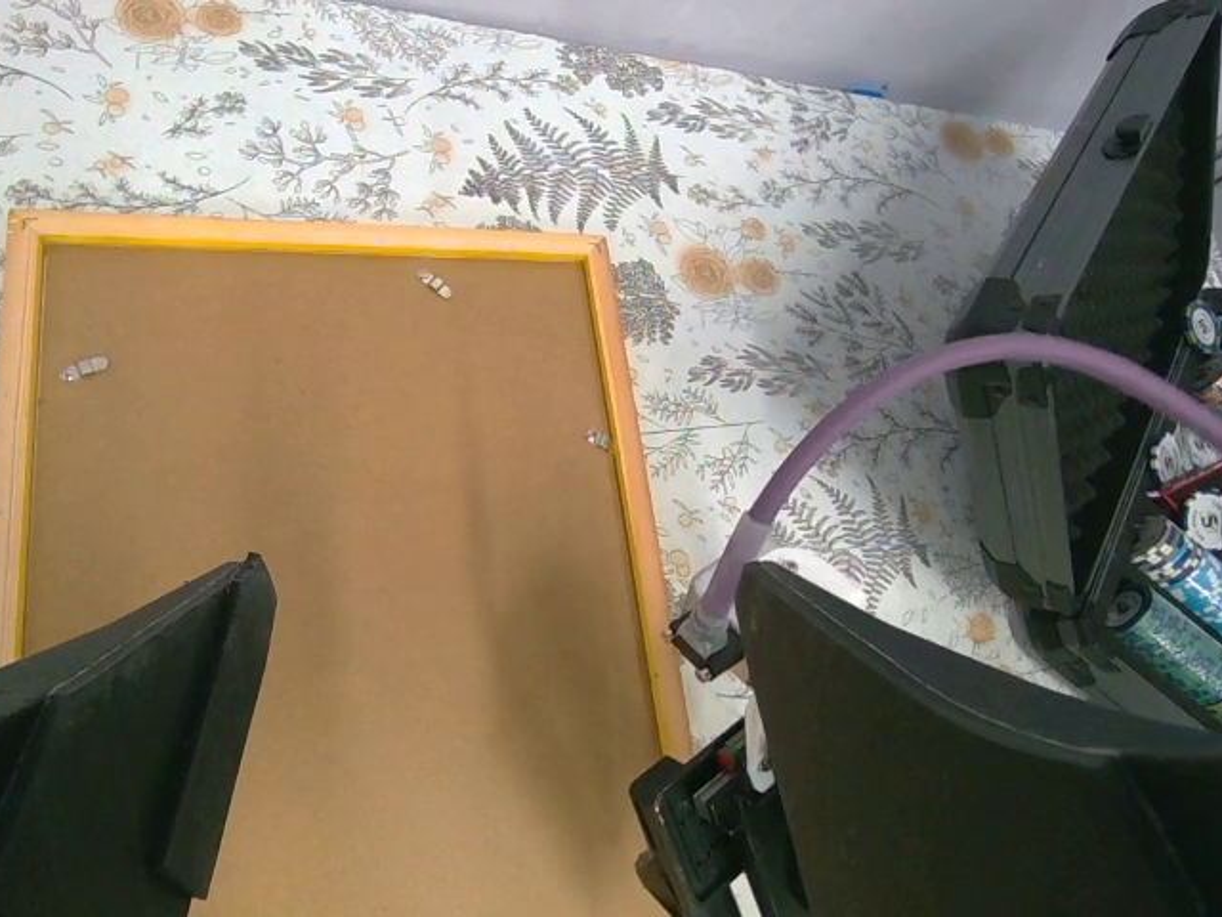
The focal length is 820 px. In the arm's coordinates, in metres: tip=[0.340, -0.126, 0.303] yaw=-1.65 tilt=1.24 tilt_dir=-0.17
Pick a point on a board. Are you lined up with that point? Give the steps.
Board: pixel (333, 533)
Spot straight below the gripper: (358, 695)
Offset right in the image ≈ -0.018 m
Offset up in the image ≈ 0.081 m
Image right, in the arm's axes = (cos(yaw), sin(yaw)) = (cos(-1.65), sin(-1.65)) = (-0.079, -0.997)
Image up, in the arm's axes = (-sin(yaw), cos(yaw)) = (0.997, -0.079)
Move = offset right × image right + offset up × image up = -0.018 × (-0.079, -0.997) + 0.081 × (0.997, -0.079) = (0.082, 0.012) m
New position = tip + move = (0.340, -0.126) + (0.082, 0.012) = (0.422, -0.114) m
Distance to move = √(0.082² + 0.012²) = 0.083 m
Lined up (within 0.02 m)? 0.083 ≥ 0.02, so no
